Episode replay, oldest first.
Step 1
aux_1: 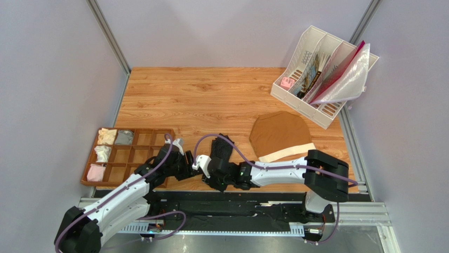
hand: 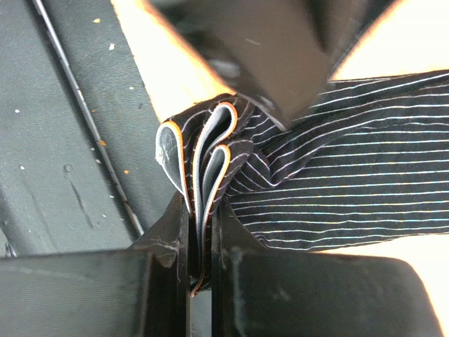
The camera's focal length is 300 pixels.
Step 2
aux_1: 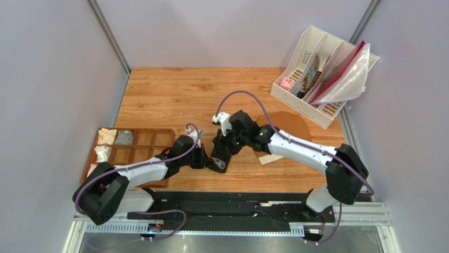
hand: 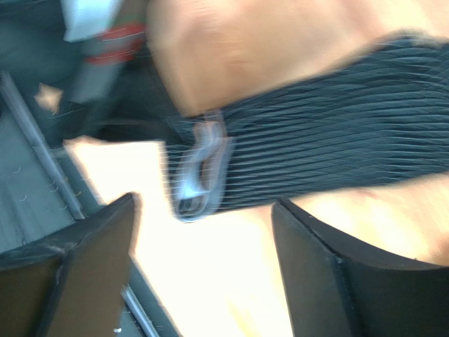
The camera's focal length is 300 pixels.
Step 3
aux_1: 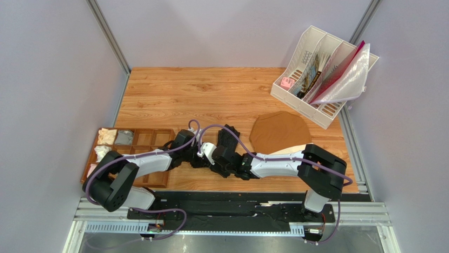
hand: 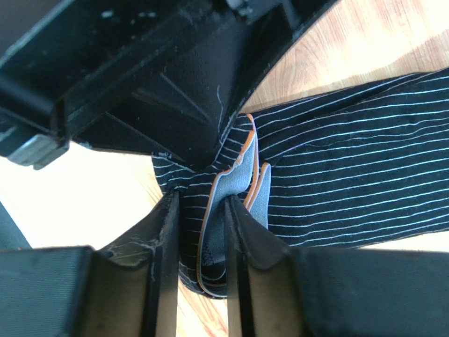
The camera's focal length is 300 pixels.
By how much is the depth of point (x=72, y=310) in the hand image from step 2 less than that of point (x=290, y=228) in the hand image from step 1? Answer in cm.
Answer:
9.5
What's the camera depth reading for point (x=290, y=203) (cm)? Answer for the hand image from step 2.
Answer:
13.1
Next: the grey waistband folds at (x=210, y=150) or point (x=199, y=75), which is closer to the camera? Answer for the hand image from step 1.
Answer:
grey waistband folds at (x=210, y=150)
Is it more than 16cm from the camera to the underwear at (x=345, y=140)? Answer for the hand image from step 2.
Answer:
yes
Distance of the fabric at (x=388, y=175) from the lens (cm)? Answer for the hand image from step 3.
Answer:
17.1
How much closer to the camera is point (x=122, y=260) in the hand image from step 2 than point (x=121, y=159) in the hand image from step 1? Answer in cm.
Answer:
5.8
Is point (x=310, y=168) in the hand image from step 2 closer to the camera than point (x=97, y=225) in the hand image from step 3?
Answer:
no
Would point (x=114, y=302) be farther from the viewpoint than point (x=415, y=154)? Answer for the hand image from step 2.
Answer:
no
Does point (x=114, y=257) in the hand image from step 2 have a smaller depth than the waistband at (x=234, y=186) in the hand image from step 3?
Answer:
yes
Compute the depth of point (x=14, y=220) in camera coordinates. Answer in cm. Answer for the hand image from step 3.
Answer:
15.0
